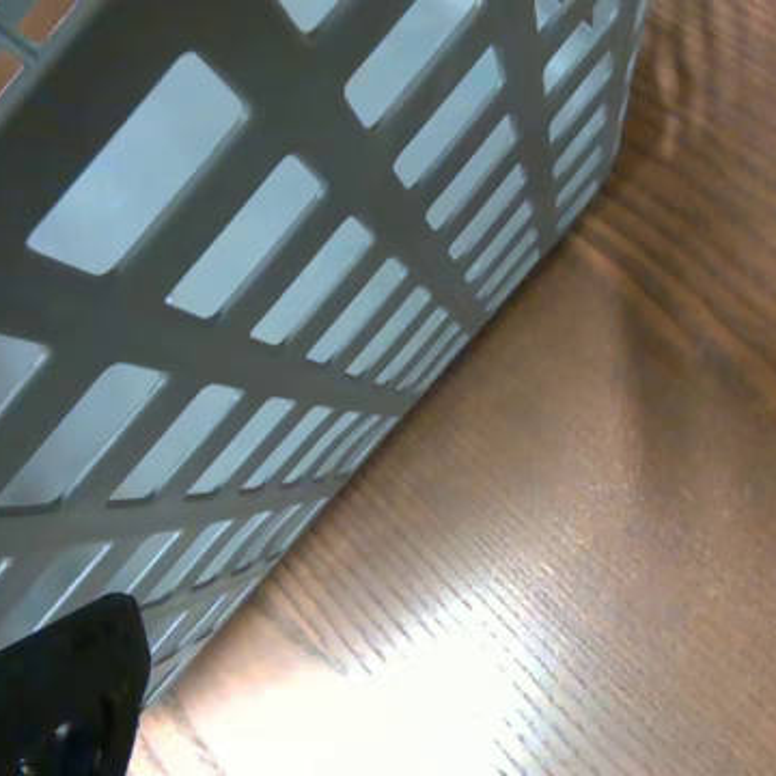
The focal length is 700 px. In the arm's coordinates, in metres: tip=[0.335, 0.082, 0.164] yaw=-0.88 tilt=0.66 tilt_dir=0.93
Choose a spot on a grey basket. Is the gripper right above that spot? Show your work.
Grey basket: pixel (134, 300)
Going straight down, the gripper lands at: (555, 562)
Offset right in the picture: about -0.036 m
Offset up in the picture: about 0.041 m
Picture right, in the arm's axes = (cos(yaw), sin(yaw)) = (cos(-0.88), sin(-0.88)) = (0.637, -0.771)
Picture up, in the arm's axes = (-sin(yaw), cos(yaw)) = (0.771, 0.637)
Move = offset right * picture right + offset up * picture up = -0.036 * (0.637, -0.771) + 0.041 * (0.771, 0.637) = (0.009, 0.054) m
New position = tip + move = (0.335, 0.082) + (0.009, 0.054) = (0.344, 0.136) m
Length of the move = sqrt(0.009^2 + 0.054^2) = 0.055 m
Lined up (within 0.02 m)? 0.055 >= 0.02, so no
